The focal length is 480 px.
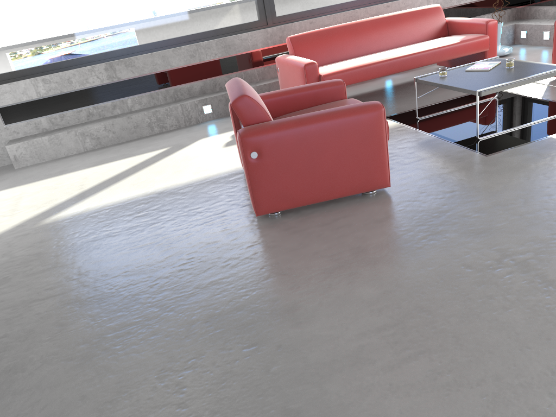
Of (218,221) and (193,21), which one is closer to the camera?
(218,221)

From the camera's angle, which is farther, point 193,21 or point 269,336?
point 193,21

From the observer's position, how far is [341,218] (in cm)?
332

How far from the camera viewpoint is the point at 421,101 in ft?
18.4

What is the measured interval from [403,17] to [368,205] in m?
4.00

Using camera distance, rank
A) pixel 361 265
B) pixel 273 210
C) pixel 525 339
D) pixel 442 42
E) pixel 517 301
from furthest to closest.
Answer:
pixel 442 42
pixel 273 210
pixel 361 265
pixel 517 301
pixel 525 339

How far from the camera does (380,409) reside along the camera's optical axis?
6.09 ft

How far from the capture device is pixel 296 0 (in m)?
6.78

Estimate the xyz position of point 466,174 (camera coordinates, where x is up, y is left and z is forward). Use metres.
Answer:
(0.26, -1.42, 3.62)

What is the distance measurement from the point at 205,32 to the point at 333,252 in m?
4.61

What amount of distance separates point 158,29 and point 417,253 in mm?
5025

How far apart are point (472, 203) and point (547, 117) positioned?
185 cm

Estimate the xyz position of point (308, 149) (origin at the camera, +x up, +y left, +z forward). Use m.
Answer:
(0.41, -0.21, 3.32)

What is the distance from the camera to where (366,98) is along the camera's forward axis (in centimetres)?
617

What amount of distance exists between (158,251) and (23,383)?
48.0 inches

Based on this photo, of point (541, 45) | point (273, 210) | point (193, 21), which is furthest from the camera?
point (541, 45)

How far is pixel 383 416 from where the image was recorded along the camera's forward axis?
5.99 feet

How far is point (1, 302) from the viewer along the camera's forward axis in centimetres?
309

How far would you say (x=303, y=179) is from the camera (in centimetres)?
340

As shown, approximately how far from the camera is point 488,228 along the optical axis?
9.47 ft

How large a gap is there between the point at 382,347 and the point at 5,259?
296 cm

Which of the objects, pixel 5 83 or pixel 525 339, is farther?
pixel 5 83

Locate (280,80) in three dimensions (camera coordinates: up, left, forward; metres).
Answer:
(1.65, -0.03, 6.22)
